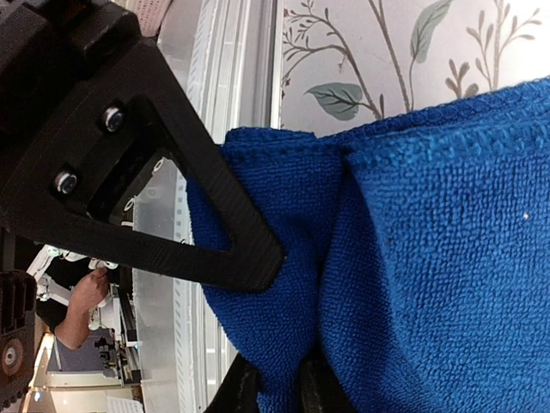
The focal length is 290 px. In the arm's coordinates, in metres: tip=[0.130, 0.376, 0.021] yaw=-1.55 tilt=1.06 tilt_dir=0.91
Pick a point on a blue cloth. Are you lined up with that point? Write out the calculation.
Blue cloth: pixel (409, 219)
Spot straight below the gripper: (321, 342)
Offset right in the picture ≈ 0.046 m
Offset up in the picture ≈ 0.043 m
Picture right, in the arm's axes = (cos(yaw), sin(yaw)) = (cos(-1.55), sin(-1.55)) = (0.021, -1.000)
Picture up, in the arm's axes = (-sin(yaw), cos(yaw)) = (1.000, 0.021)
Move = offset right × picture right + offset up × picture up = 0.046 × (0.021, -1.000) + 0.043 × (1.000, 0.021) = (0.044, -0.045) m
New position = tip + move = (0.130, 0.376) + (0.044, -0.045) = (0.174, 0.331) m
Length of the move = √(0.044² + (-0.045)²) = 0.063 m
Lined up (within 0.02 m)? 0.063 ≥ 0.02, so no
